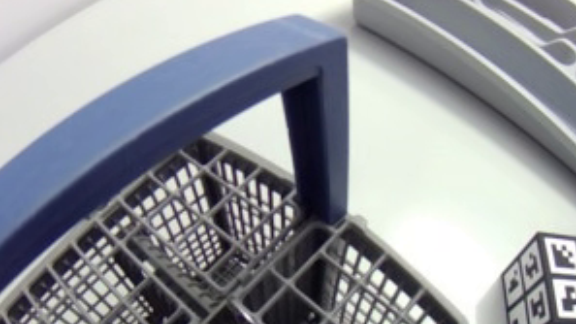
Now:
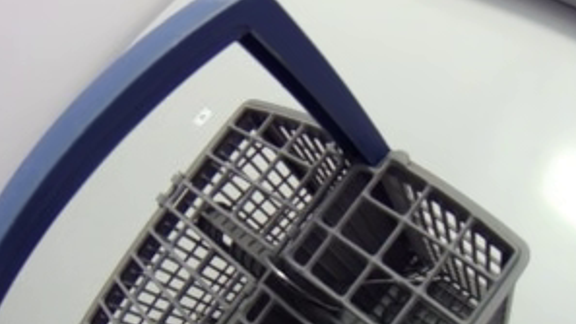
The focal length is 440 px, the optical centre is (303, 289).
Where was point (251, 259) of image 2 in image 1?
[186, 294]
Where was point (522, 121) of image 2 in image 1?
[423, 200]
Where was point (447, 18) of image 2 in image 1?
[366, 89]
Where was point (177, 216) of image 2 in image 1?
[103, 233]
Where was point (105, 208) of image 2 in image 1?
out of view
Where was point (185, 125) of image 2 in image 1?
hidden
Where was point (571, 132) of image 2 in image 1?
[466, 218]
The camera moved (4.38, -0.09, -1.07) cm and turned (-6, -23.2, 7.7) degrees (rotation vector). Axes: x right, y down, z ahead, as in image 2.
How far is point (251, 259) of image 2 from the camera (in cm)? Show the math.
Same point in image 1: (186, 294)
Lens distortion: small
Corrected for the turn = (186, 294) rotated by (6, 23.2, -7.7) degrees = (365, 251)
Disparity in x = 365 − 251 = 114 px
Pixels from centre = 365 − 303 = 62 px
Depth = (focal length × move right − pixels from centre × move ahead) / disparity = (440 × 4.38 − 62 × (-1.07)) / 114 = (1927.2 − (-66.34)) / 114 = 1993.54 / 114 = 17.5 cm
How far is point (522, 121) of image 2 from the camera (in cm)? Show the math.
Same point in image 1: (423, 200)
Lens distortion: too large to triangulate
Depth ≈ 26.1 cm
